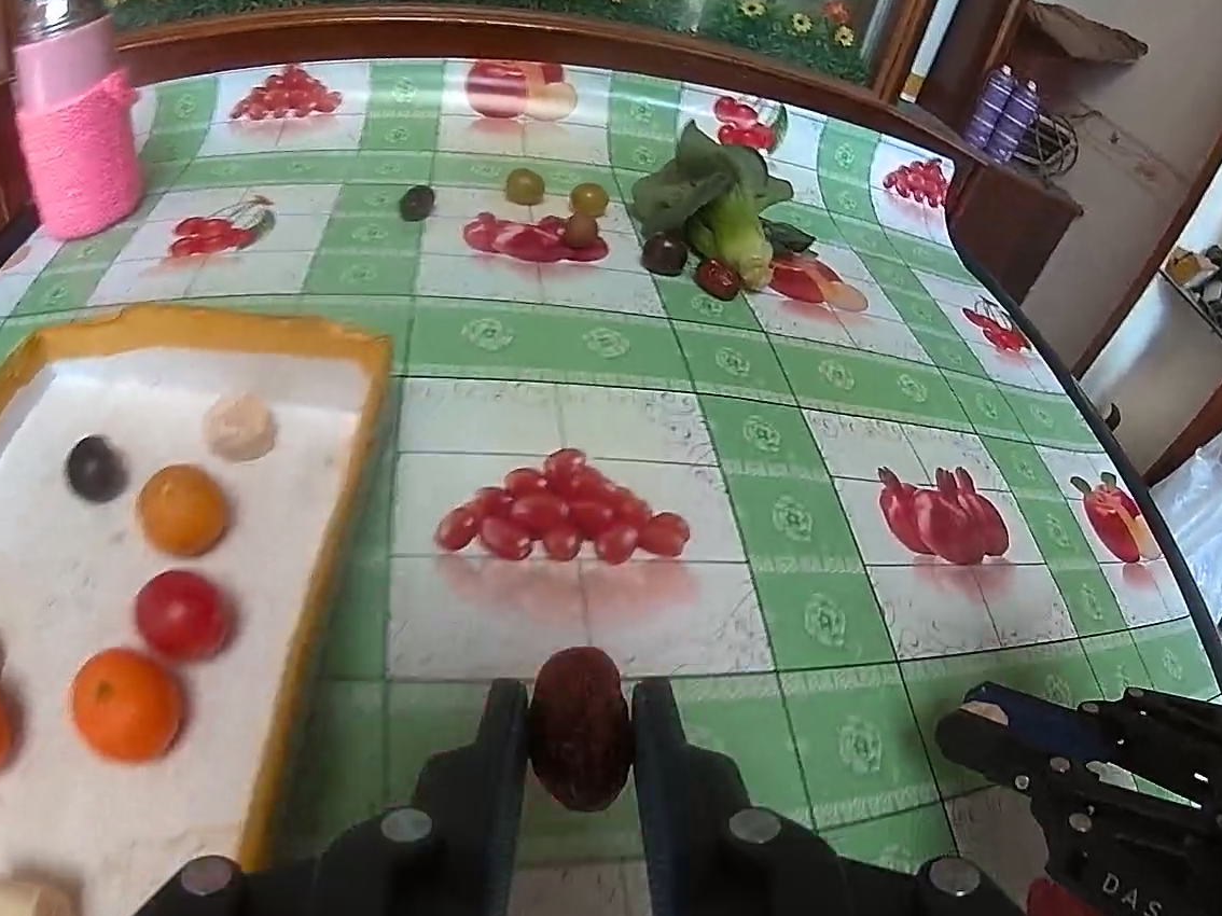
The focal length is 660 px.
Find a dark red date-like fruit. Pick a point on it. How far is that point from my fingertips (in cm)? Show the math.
Where the fingertips would meet: pixel (574, 699), depth: about 13.1 cm
Dark red date-like fruit: pixel (577, 720), depth: about 11.4 cm
Ahead = object depth - fingertip depth = 11.4 - 13.1 = -1.7 cm
Right of the fingertips: about 0.0 cm
Down from the fingertips: about -0.1 cm
Straight-line distance = sqrt(ahead^2 + right^2 + down^2) = sqrt((-1.7)^2 + 0.0^2 + (-0.1)^2) = 1.7 cm
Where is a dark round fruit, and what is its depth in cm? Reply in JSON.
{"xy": [92, 468], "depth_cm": 20.0}
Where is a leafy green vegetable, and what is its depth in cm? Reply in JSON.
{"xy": [714, 190], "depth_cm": 35.2}
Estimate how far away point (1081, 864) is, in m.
0.116
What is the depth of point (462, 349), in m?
0.297
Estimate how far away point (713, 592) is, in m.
0.242
